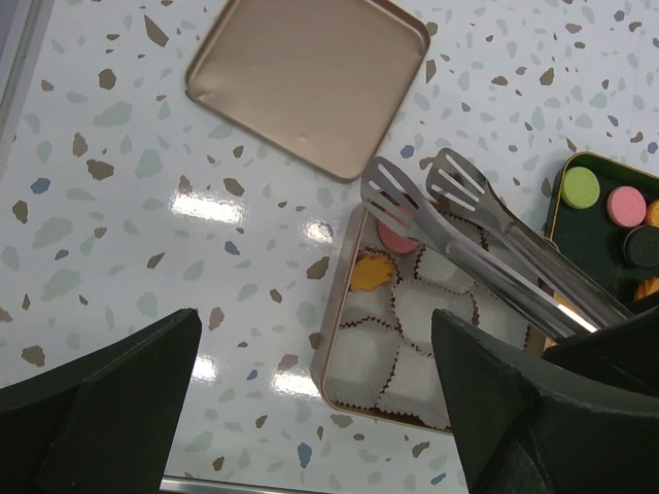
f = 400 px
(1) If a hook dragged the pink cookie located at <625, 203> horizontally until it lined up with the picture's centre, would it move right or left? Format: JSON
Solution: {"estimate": "left"}
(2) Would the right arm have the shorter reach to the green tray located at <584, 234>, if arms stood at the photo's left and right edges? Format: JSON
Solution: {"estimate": "yes"}
